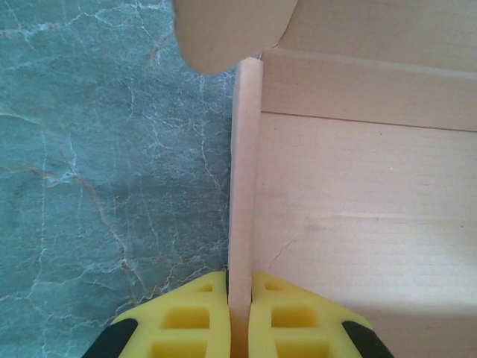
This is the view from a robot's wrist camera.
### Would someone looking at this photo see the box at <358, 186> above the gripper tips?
yes

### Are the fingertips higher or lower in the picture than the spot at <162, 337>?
higher

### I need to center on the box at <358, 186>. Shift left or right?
right

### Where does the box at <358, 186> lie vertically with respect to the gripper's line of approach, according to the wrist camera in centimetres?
up: 1.5

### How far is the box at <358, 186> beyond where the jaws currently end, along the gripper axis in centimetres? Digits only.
4.3

